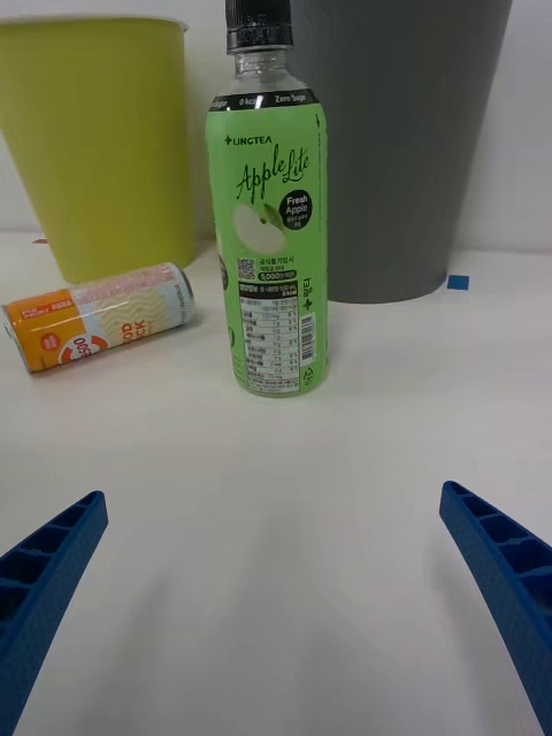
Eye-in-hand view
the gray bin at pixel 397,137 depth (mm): 320
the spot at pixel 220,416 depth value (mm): 276
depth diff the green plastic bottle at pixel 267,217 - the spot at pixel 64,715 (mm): 80
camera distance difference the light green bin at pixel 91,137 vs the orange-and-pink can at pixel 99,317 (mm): 71
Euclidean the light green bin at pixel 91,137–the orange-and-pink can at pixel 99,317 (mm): 187
